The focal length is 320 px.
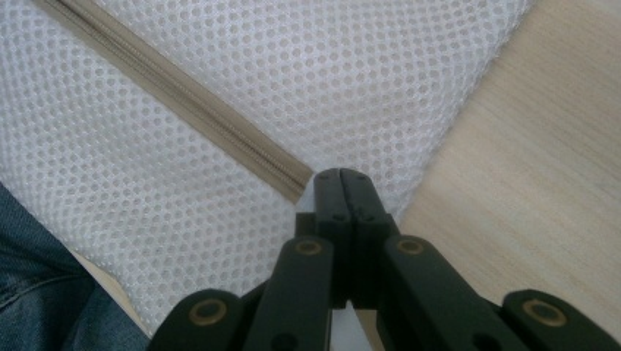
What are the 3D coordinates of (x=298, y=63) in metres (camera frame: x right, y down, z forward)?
(-0.004, -0.041, 0.116)

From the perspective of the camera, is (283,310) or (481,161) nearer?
(283,310)

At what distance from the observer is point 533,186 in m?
0.11

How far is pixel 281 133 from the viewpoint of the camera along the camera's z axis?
0.348ft

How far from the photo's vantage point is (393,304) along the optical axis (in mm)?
63

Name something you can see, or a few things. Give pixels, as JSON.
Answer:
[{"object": "mesh", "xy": [330, 66]}]

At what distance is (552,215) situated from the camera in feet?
0.34

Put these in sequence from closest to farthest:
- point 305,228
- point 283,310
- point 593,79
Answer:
point 283,310, point 305,228, point 593,79

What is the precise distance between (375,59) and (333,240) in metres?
0.07

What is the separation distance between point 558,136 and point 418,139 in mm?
46

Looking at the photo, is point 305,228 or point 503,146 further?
point 503,146

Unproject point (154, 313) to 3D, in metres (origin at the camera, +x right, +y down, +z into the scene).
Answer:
(-0.045, 0.040, 0.092)

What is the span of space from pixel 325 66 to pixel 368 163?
0.04 meters

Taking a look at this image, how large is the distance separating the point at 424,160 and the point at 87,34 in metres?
0.14

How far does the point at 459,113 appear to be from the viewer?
11.0 centimetres

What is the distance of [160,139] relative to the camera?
0.12 metres

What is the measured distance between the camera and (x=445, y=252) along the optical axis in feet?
0.36

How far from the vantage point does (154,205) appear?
0.331ft
